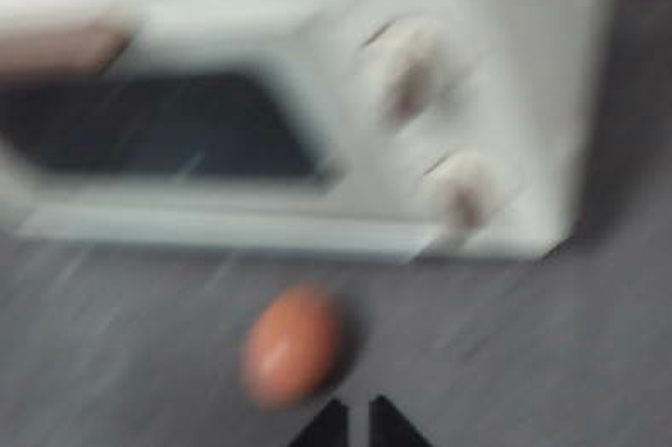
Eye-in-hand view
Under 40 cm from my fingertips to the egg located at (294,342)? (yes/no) yes
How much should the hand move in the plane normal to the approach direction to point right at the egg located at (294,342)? 3.0 cm left and 11.1 cm down
